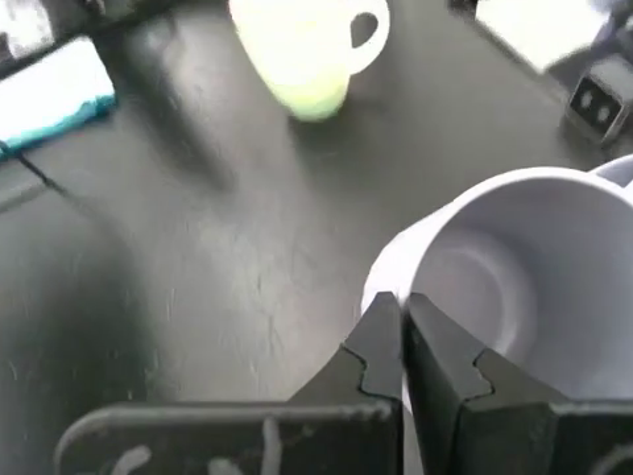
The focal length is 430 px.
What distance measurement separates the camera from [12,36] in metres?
0.549

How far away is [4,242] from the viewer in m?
0.413

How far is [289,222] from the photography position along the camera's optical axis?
35.4 cm

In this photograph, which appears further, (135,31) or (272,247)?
(135,31)

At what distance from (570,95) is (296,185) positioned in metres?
0.251

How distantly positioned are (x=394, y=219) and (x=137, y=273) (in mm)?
213

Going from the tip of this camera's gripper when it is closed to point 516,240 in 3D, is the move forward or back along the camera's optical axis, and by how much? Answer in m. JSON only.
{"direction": "forward", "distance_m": 0.046}

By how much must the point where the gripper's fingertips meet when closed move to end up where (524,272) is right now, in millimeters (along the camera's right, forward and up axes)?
(60, 53, 6)

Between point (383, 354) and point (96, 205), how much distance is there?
0.401 meters

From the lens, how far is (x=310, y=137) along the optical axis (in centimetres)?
39.3

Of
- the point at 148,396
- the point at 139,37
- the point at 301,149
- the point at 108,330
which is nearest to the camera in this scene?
the point at 148,396

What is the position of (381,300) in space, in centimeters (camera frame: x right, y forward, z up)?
(1.6, 10.0, -1.5)

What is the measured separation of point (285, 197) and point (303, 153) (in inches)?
1.84

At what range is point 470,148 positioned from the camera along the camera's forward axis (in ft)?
1.143

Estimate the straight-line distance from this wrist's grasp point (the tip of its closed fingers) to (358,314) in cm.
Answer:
19.9

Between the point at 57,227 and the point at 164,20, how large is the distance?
284mm

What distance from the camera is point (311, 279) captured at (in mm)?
325

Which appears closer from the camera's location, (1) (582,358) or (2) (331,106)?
(1) (582,358)

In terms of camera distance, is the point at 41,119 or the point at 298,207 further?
the point at 41,119

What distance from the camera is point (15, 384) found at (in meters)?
0.341

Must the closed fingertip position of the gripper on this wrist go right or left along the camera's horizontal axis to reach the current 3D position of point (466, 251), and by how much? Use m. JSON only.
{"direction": "right", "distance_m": 0.039}

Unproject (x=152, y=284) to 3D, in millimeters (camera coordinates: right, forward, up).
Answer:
(-130, 356, -37)

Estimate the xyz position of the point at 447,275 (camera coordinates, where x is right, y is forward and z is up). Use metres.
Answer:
(0.053, 0.168, -0.015)

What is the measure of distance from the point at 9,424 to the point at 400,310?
0.353m

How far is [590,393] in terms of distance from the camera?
0.132 m

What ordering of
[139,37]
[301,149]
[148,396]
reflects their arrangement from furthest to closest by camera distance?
[139,37] > [301,149] > [148,396]

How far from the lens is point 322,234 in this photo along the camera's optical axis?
0.342 metres
